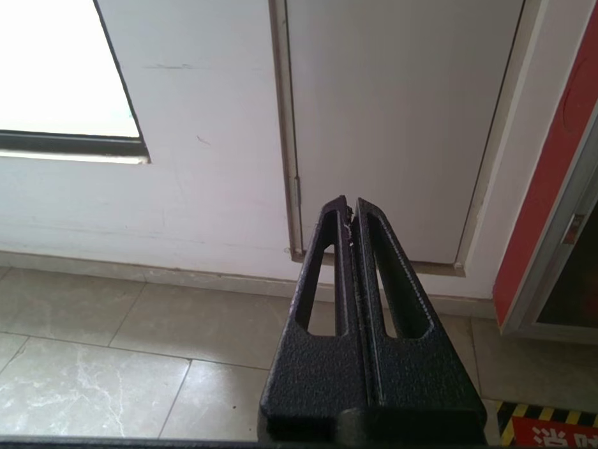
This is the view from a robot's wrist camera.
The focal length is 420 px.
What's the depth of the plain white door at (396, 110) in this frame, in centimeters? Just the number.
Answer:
105.1
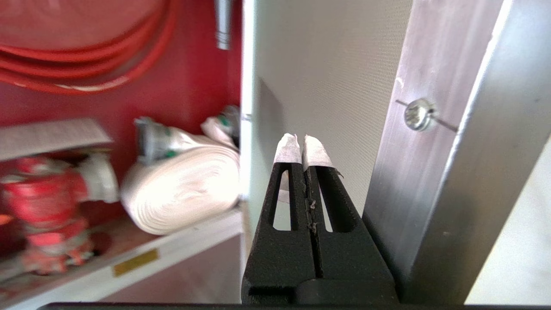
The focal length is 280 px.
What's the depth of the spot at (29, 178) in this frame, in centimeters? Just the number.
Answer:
47.7
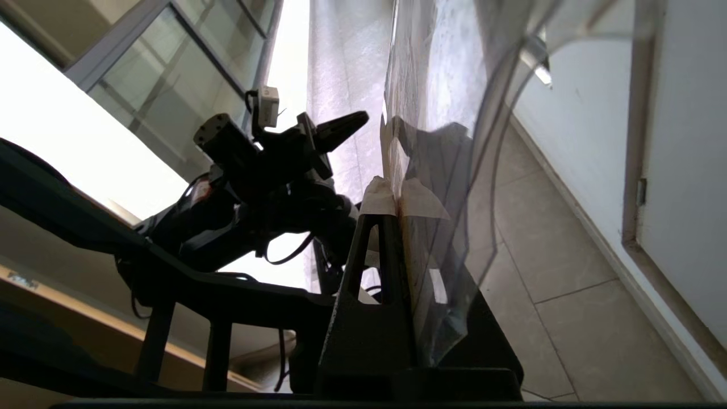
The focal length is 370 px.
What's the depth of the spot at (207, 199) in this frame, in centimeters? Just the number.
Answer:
43.7
